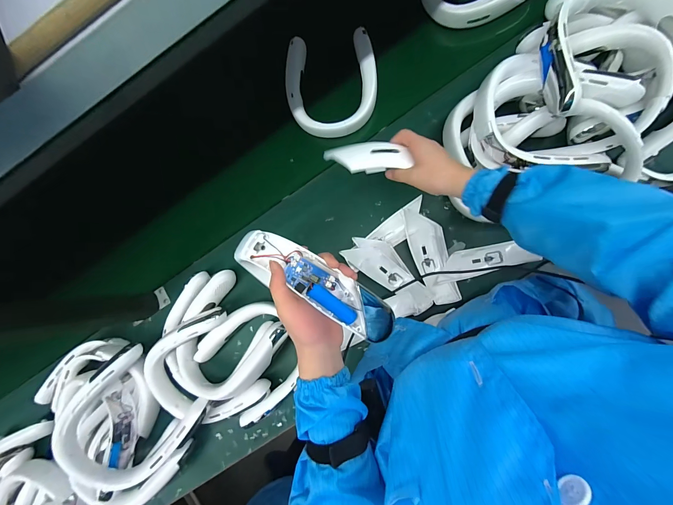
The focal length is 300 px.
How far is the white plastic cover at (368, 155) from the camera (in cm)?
46.1
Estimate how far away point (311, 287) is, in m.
0.343
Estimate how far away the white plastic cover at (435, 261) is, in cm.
54.8
